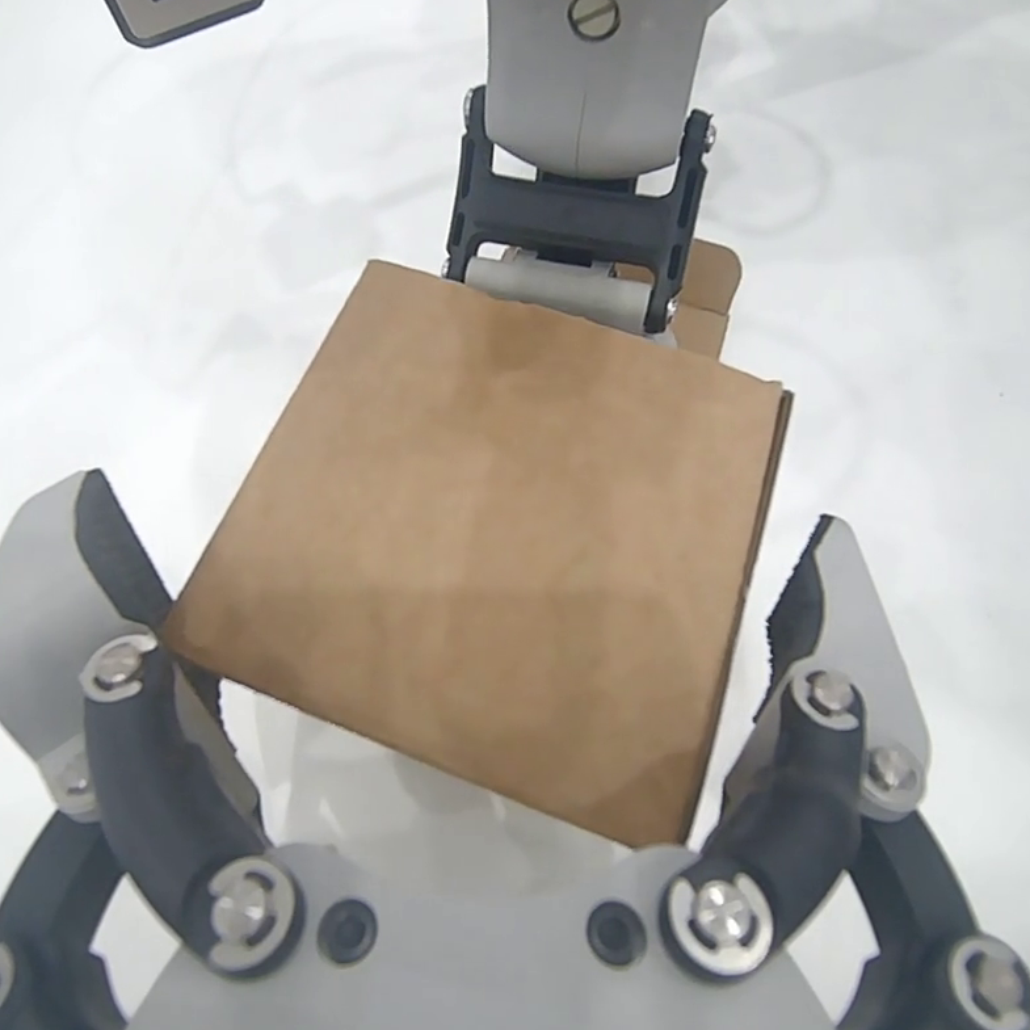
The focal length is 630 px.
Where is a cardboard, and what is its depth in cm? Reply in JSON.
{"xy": [483, 549], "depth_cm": 9.6}
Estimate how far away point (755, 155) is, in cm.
24.9
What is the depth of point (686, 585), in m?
0.094
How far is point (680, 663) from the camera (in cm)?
8.9
